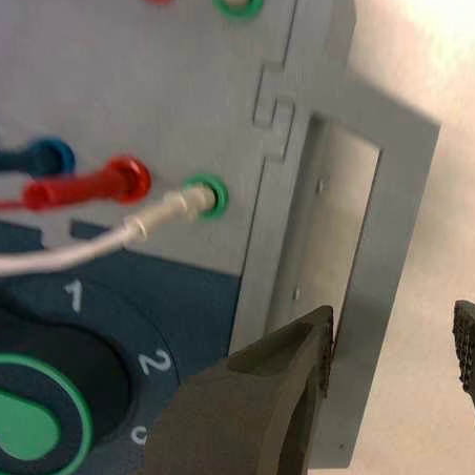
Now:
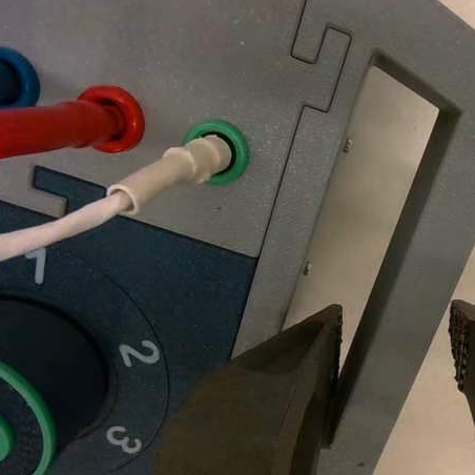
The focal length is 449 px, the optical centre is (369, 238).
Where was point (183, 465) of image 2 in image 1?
on the gripper
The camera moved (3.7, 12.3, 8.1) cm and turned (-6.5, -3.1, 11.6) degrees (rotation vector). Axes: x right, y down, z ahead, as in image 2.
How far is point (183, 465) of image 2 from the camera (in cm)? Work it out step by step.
In image 1: it moves with the camera, so can't triangulate
Estimated depth ≈ 6.9 cm
